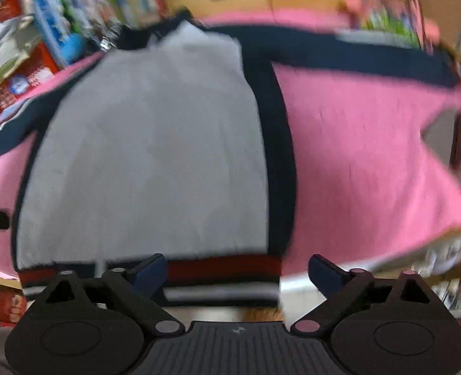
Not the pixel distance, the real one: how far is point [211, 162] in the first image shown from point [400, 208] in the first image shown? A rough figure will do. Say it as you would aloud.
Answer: Two hundred nineteen millimetres
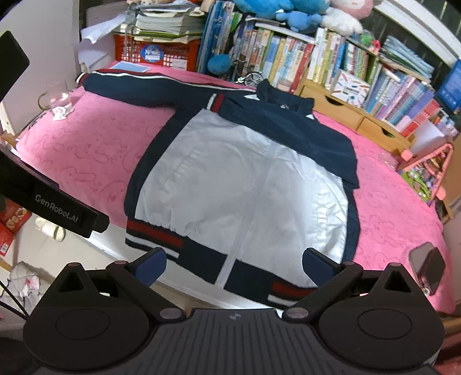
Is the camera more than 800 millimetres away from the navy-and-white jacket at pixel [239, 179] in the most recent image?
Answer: Nope
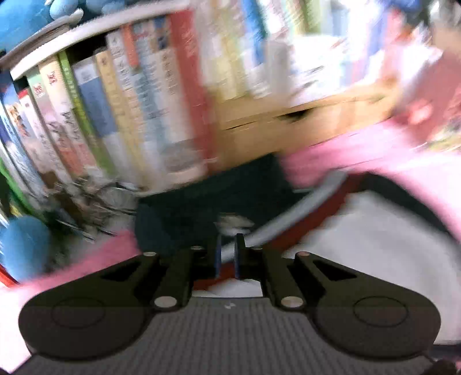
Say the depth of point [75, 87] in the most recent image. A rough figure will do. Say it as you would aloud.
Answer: One hundred seventy-six millimetres
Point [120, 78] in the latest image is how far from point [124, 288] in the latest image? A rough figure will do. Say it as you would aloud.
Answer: Two hundred twenty-nine millimetres
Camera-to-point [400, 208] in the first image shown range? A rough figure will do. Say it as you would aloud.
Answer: Two hundred fifteen millimetres
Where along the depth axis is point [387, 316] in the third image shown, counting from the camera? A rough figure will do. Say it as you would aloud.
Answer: Forty-seven millimetres
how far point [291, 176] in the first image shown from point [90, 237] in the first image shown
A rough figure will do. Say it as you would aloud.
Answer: Two hundred thirty-three millimetres
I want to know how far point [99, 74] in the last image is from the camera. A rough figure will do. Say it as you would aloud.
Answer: One hundred eighty-four millimetres
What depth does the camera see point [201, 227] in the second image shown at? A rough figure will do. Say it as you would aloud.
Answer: Three hundred eighteen millimetres
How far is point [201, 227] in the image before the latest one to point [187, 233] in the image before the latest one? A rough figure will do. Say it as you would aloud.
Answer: Twenty-three millimetres
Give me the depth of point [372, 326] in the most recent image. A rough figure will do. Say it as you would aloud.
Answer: Forty-five millimetres
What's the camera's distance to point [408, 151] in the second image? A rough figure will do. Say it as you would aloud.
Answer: Five hundred thirty-six millimetres
